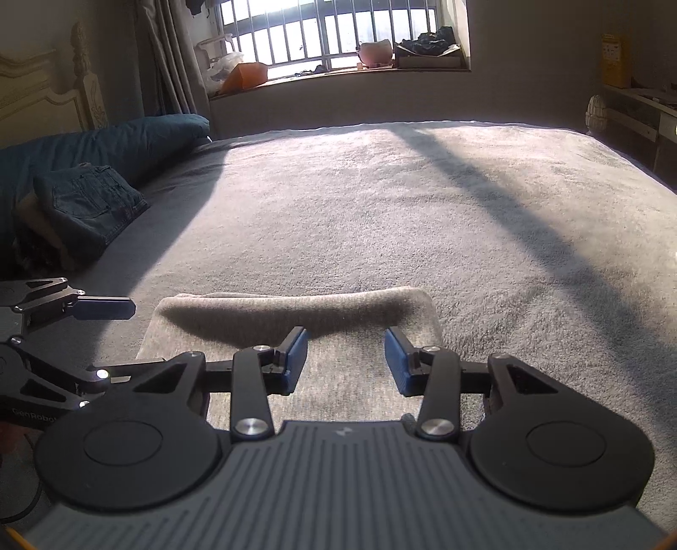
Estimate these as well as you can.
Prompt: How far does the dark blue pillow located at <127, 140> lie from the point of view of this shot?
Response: It's about 0.71 m away.

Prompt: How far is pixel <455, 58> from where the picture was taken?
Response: That's 1.32 m.

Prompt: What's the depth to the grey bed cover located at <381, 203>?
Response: I'd say 0.44 m.

